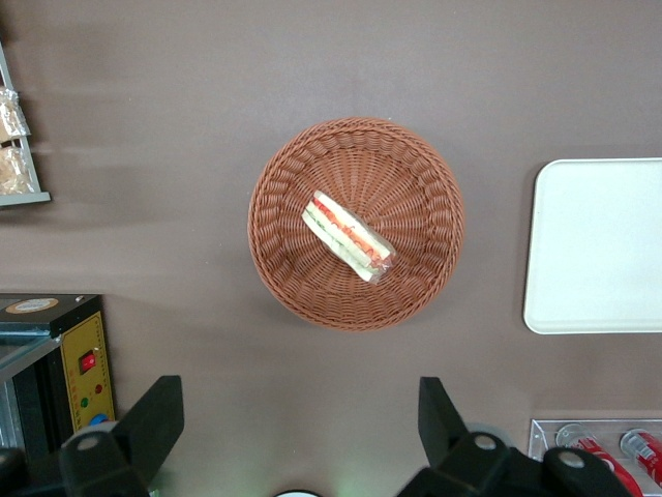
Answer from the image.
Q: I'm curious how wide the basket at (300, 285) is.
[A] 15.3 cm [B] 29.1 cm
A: [B]
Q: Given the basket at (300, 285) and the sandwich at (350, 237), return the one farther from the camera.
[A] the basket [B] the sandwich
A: [A]
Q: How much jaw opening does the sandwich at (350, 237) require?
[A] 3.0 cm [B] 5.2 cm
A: [B]
